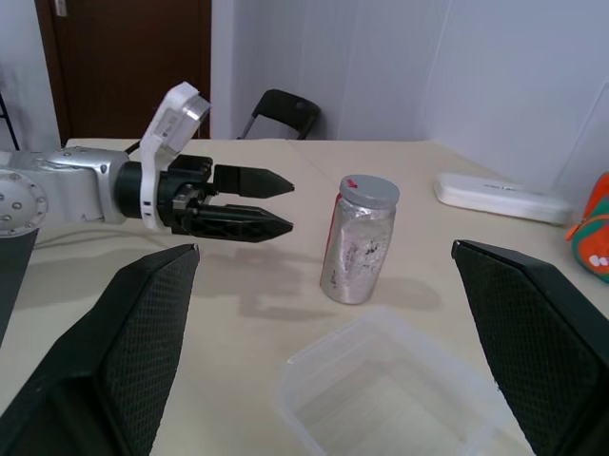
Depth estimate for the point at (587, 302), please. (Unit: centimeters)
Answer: Estimated at 6.5 cm.
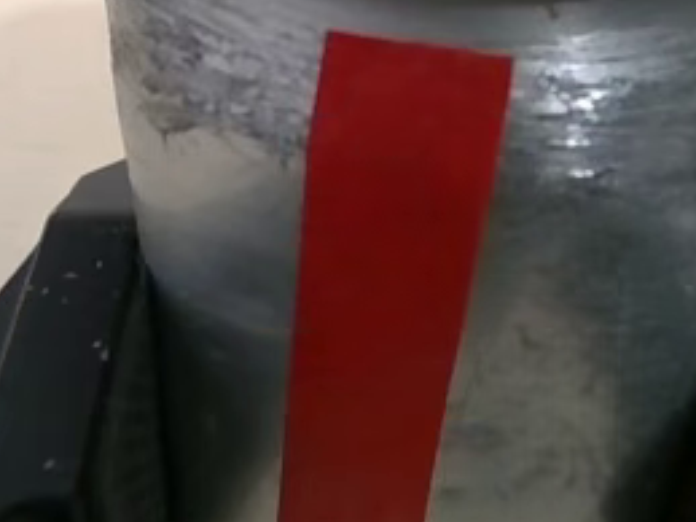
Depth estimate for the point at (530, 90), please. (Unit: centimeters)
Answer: Estimated at 5.5 cm.
